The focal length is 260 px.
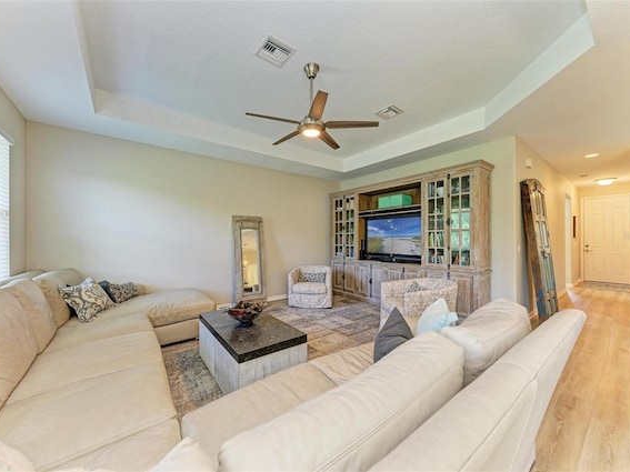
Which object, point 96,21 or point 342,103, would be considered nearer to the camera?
point 96,21

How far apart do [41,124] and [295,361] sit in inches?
158

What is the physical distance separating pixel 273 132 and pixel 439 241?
300 cm

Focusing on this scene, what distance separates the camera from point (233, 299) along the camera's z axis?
14.8 feet

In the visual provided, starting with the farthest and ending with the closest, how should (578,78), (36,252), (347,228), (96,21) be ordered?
(347,228) > (36,252) > (578,78) > (96,21)

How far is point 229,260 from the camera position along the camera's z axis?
4490mm

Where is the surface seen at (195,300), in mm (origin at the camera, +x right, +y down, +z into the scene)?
(-1455, 777, 3141)

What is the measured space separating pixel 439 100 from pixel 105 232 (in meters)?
4.56

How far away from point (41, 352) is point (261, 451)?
86.4 inches

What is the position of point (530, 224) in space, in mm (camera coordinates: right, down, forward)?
(2920, -152, 3667)

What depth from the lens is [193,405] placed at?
189 cm

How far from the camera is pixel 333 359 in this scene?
1740 millimetres

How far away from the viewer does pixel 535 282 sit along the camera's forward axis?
144 inches

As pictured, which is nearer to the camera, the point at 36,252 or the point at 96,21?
the point at 96,21

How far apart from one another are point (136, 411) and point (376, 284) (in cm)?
406

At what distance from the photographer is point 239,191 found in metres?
4.60

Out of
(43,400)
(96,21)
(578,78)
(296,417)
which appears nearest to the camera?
(296,417)

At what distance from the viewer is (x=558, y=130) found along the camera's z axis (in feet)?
10.9

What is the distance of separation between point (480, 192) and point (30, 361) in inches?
184

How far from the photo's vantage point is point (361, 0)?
6.01ft

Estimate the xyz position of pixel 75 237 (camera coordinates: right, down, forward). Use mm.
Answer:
(-3047, 13, 3252)

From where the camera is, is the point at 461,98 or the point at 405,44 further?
the point at 461,98

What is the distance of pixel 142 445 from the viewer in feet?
3.36
